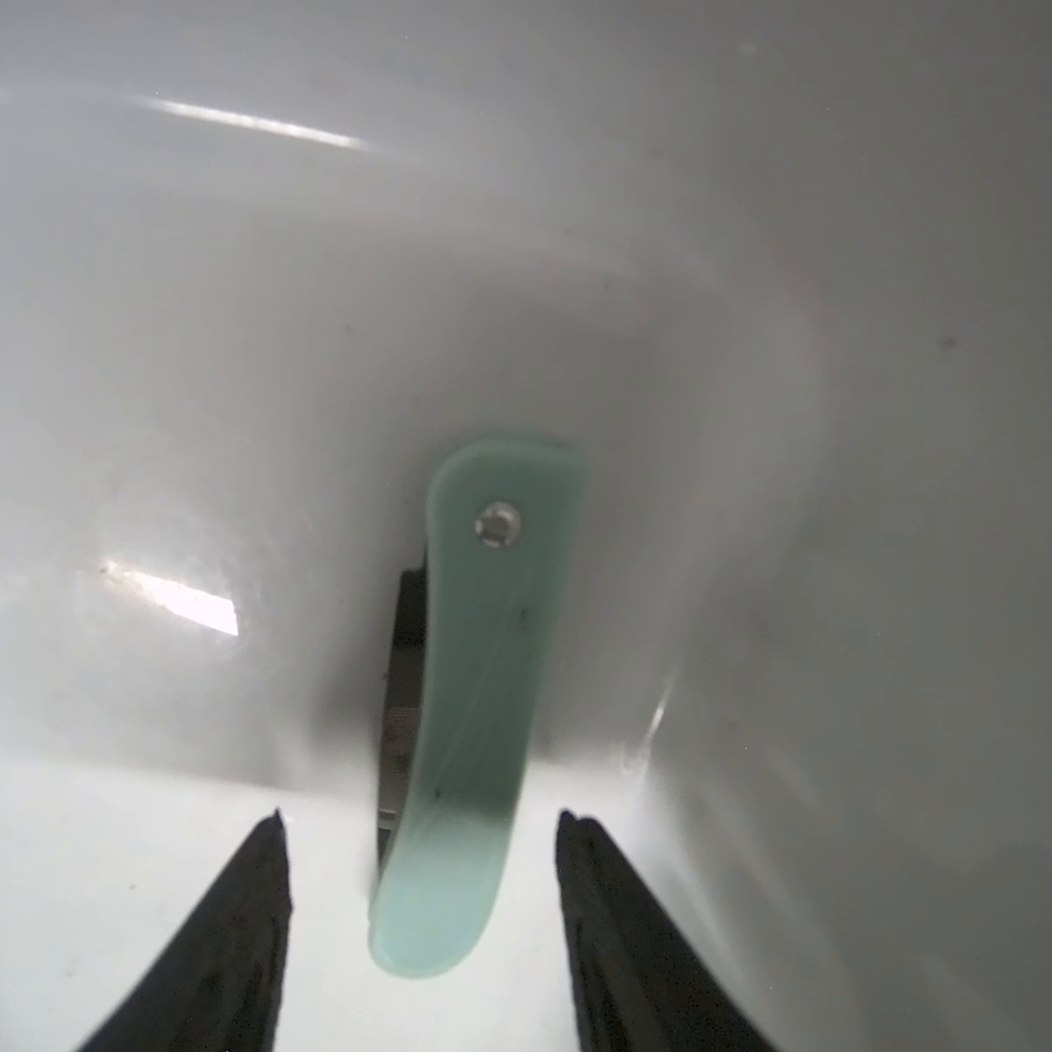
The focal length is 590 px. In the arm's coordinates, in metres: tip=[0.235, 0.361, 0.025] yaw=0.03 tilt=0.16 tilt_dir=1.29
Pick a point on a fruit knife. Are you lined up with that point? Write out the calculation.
Fruit knife: at (467, 711)
Where the gripper would land: (442, 844)
Gap right in the picture ~ 0.004 m
Gap up in the picture ~ 0.023 m
Picture right, in the arm's axes = (cos(yaw), sin(yaw)) = (cos(0.03), sin(0.03)) = (1.000, 0.030)
Picture up, in the arm's axes = (-sin(yaw), cos(yaw)) = (-0.030, 1.000)
Move = gap right * picture right + gap up * picture up = 0.004 * (1.000, 0.030) + 0.023 * (-0.030, 1.000) = (0.003, 0.023) m
Target = tip + move = (0.235, 0.361) + (0.003, 0.023) = (0.238, 0.384) m
Distance to move = sqrt(0.003**2 + 0.023**2) = 0.023 m
Lined up (within 0.02 m)? 0.023 >= 0.02, so no
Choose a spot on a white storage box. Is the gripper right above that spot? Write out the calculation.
White storage box: at (31, 382)
Where the gripper would land: (442, 844)
Gap right in the picture ~ -0.054 m
Gap up in the picture ~ 0.070 m
Picture right, in the arm's axes = (cos(yaw), sin(yaw)) = (cos(0.03), sin(0.03)) = (1.000, 0.030)
Picture up, in the arm's axes = (-sin(yaw), cos(yaw)) = (-0.030, 1.000)
Move = gap right * picture right + gap up * picture up = -0.054 * (1.000, 0.030) + 0.070 * (-0.030, 1.000) = (-0.056, 0.068) m
Target = tip + move = (0.235, 0.361) + (-0.056, 0.068) = (0.179, 0.429) m
Distance to move = sqrt((-0.056)**2 + 0.068**2) = 0.088 m
Lined up (within 0.02 m)? 0.088 >= 0.02, so no
